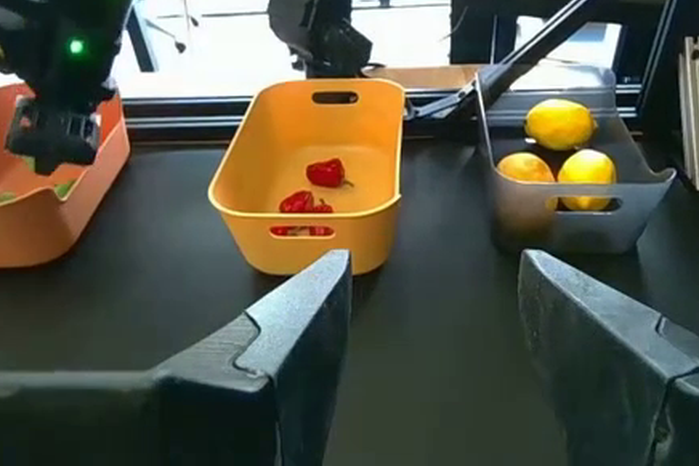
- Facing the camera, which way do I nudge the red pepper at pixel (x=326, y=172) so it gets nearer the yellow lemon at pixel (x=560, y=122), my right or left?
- Left
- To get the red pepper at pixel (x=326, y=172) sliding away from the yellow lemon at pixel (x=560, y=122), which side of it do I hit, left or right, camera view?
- Right
